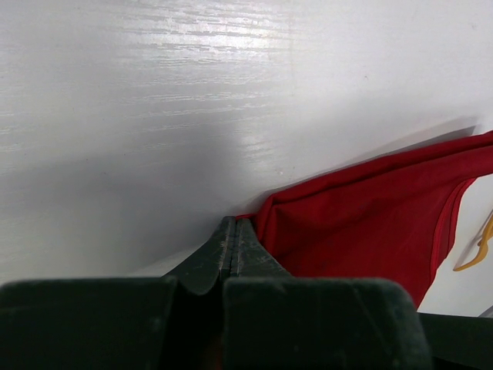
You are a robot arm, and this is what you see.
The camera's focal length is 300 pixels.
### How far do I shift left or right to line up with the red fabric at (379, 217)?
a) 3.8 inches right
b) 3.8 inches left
a) 3.8 inches right

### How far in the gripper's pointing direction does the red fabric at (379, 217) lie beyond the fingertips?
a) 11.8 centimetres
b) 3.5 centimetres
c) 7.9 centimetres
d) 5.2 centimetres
b) 3.5 centimetres

